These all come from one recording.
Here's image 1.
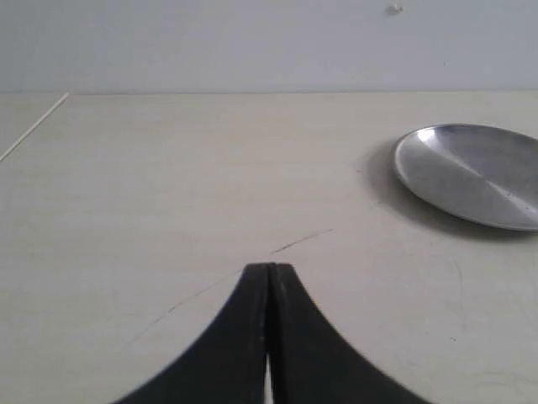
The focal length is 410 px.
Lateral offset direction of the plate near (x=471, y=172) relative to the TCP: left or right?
To line up with the plate near (x=471, y=172), the gripper must shift right.
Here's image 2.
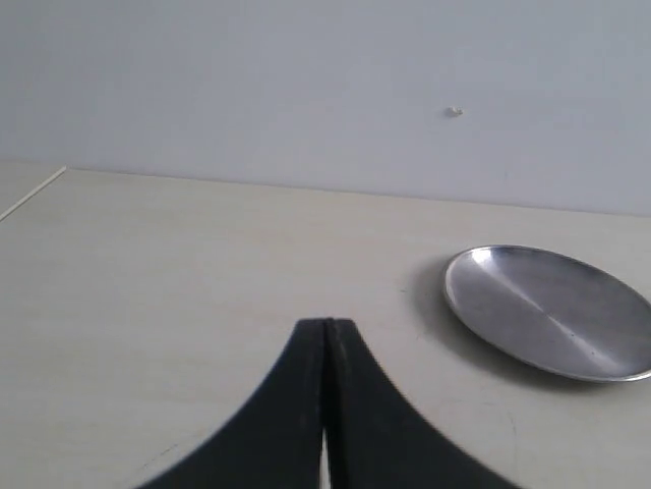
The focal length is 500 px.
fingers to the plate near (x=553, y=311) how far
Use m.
From the end effector fingertips to the plate near (x=553, y=311) it is 0.435 meters.
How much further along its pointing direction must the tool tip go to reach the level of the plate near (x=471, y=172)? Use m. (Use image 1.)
Moving straight along its axis, the tool tip reaches the level of the plate near (x=471, y=172) after 0.347 meters.
